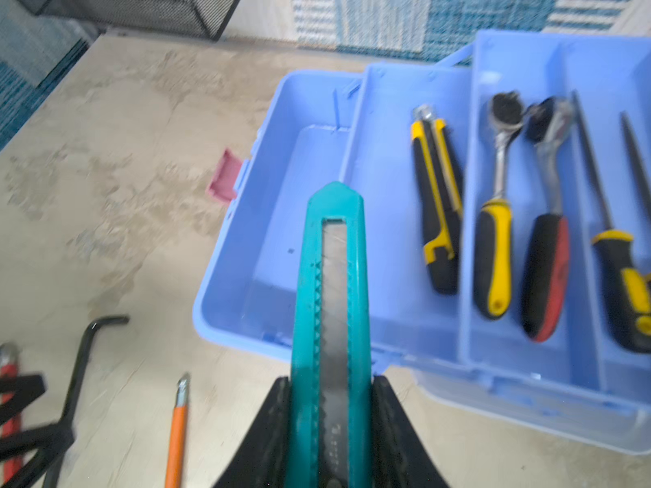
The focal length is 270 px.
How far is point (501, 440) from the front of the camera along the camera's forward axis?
0.723 ft

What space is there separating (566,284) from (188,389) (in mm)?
307

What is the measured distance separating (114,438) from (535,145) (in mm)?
415

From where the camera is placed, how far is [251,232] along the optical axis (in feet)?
0.909

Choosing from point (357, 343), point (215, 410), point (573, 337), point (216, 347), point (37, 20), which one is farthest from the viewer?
point (37, 20)

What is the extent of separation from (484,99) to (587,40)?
79 millimetres

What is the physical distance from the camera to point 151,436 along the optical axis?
25.8 cm

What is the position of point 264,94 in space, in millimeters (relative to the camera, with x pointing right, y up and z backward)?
(-89, 204, -401)

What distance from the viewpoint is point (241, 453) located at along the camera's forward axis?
65mm

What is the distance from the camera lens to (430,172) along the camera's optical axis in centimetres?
21.4

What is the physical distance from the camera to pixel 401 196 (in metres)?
0.221

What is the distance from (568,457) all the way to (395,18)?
0.487 metres

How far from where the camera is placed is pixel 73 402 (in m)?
0.276

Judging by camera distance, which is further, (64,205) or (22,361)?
(64,205)

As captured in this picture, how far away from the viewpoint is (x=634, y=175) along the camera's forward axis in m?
0.171

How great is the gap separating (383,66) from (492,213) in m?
0.168

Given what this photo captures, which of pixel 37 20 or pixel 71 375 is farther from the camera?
pixel 37 20

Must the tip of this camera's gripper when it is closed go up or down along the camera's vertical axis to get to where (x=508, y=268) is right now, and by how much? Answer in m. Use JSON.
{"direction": "up", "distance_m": 0.037}

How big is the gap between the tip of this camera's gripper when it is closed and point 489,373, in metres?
0.086

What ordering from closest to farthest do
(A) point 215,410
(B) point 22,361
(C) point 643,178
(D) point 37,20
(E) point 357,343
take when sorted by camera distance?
1. (E) point 357,343
2. (C) point 643,178
3. (A) point 215,410
4. (B) point 22,361
5. (D) point 37,20

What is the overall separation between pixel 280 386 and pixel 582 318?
0.154 m

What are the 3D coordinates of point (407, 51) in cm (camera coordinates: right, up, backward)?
(12.4, 27.1, -40.7)

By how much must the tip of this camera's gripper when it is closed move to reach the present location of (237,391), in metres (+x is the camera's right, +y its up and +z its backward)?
(-0.083, -0.080, -0.166)

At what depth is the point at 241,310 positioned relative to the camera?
27.5cm

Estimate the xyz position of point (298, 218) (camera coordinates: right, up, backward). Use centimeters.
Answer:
(-3.0, 2.7, -31.4)

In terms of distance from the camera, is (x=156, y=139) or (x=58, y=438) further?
(x=156, y=139)

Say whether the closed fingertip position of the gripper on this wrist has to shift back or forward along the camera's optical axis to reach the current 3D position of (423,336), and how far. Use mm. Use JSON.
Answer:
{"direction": "forward", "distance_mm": 87}
